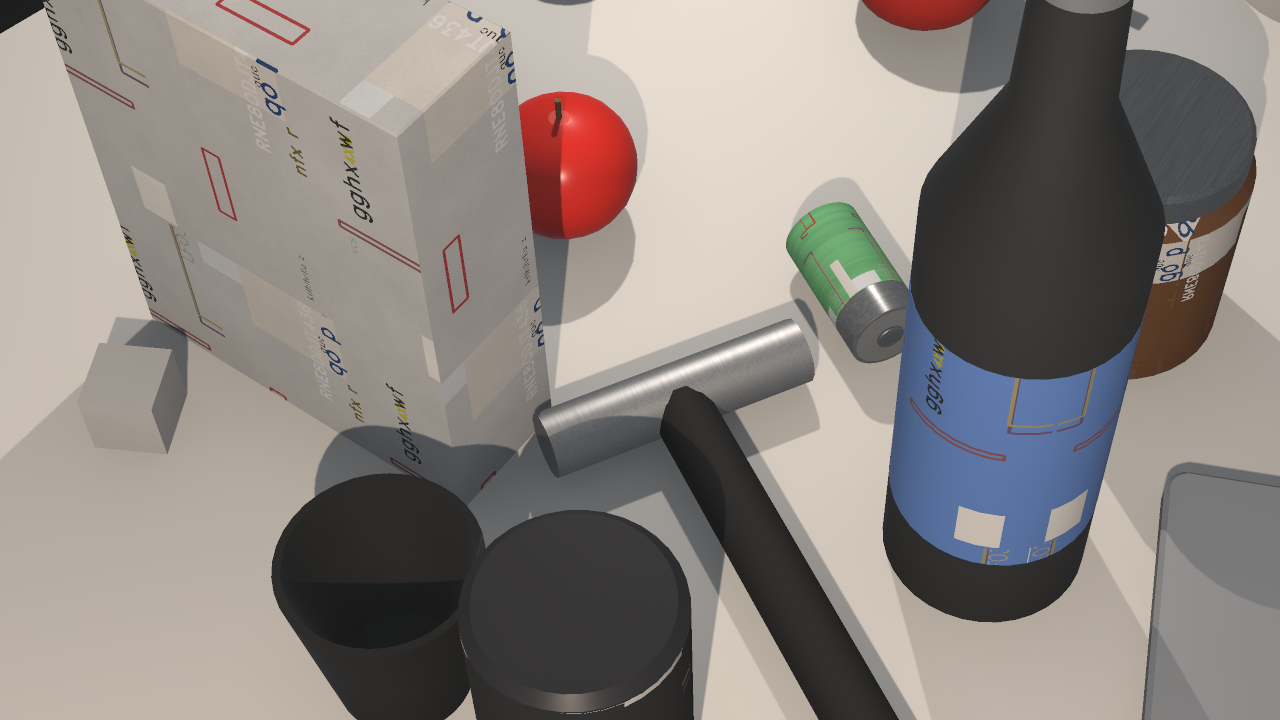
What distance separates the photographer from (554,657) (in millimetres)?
651

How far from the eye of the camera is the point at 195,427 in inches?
33.28

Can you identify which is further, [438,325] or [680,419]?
[680,419]

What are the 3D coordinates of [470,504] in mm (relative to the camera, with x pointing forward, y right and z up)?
(819, -66, -56)

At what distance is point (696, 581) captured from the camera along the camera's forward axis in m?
0.795

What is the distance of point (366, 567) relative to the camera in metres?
0.764

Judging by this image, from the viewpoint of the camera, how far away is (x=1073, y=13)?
57.0 cm

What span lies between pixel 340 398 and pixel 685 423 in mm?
134

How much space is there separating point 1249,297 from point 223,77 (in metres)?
0.431

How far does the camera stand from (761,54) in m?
0.964

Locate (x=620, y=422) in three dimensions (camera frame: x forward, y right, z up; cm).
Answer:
(81.2, -0.8, -2.4)

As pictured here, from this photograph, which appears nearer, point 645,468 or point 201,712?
point 201,712

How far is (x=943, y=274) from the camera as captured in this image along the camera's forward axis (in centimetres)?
64.7

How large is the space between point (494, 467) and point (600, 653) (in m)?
0.183

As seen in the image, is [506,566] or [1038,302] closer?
[1038,302]

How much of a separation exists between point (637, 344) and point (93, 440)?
0.221 metres

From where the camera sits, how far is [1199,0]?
0.976 metres
